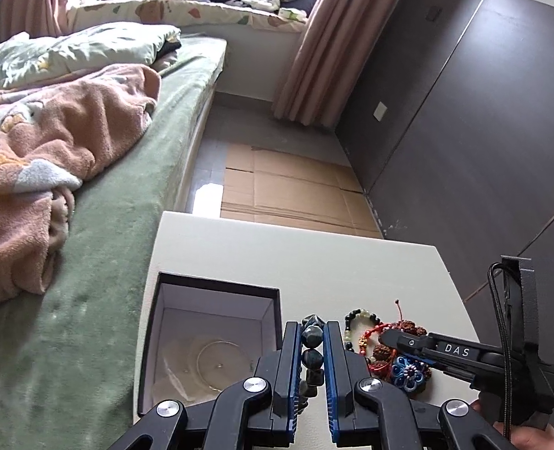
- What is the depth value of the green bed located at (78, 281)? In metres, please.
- 0.235 m
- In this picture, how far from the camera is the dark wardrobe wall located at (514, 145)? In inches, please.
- 22.2 in
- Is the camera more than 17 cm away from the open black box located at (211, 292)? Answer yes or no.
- yes
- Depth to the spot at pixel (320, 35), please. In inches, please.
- 48.9 in
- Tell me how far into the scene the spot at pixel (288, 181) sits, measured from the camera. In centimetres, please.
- 125.0 cm
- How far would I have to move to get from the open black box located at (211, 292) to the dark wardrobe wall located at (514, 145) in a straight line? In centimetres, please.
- 84.2 cm
